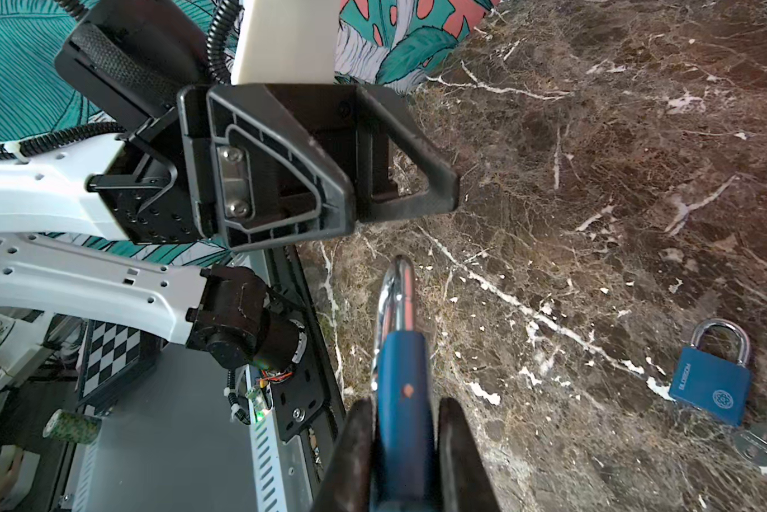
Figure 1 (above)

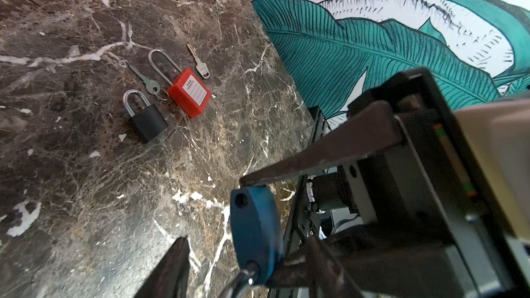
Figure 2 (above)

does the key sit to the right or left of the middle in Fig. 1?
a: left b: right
b

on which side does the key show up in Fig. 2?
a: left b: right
a

